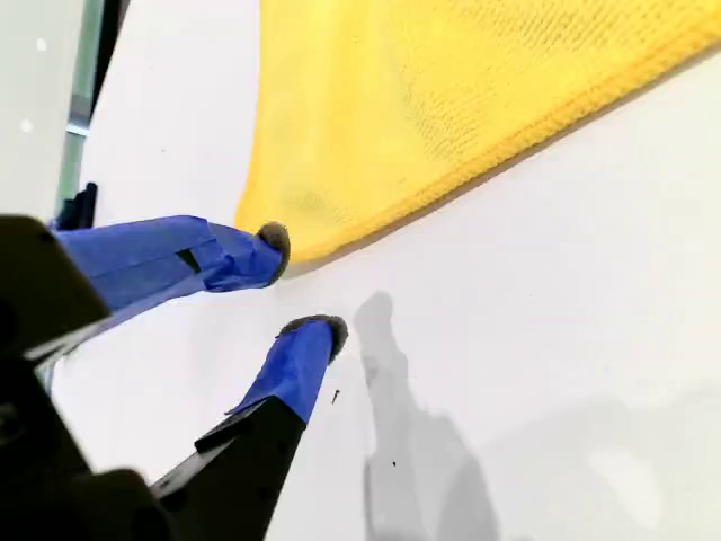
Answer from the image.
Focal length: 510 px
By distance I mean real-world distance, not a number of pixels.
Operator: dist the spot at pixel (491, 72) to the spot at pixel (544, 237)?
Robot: ~5.0 cm
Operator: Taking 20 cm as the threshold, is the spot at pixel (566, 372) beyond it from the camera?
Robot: No
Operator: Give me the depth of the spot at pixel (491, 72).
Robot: ~14.2 cm
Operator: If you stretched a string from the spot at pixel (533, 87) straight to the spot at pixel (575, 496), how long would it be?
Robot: ~9.9 cm
